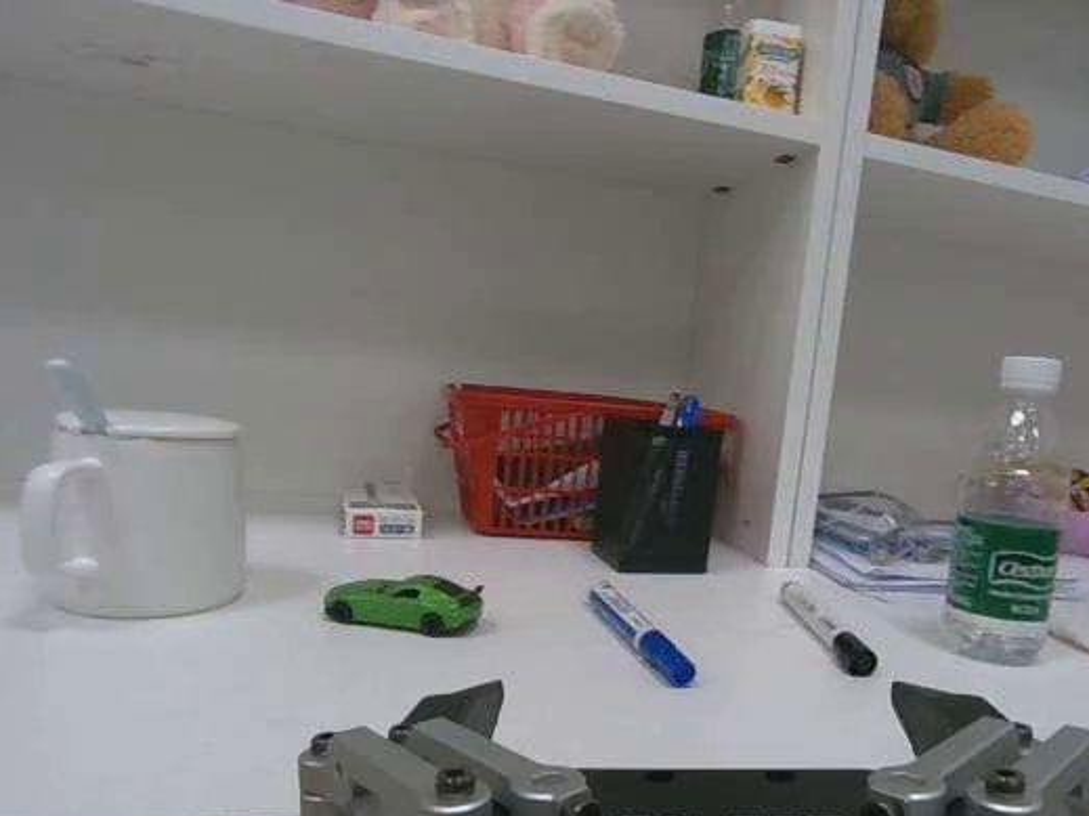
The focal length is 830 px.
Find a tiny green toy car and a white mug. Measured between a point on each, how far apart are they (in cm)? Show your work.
Tiny green toy car: pixel (433, 607), depth: about 42.1 cm
White mug: pixel (135, 514), depth: about 39.6 cm
Difference in the image plane: about 14.6 cm
Depth difference = 42.1 - 39.6 = 2.5 cm
Distance = sqrt(difference in the image plane^2 + depth difference^2) = sqrt(14.6^2 + 2.5^2) = 14.8 cm
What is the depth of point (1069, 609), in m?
0.546
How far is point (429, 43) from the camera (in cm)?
52.3
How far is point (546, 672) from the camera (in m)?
0.393
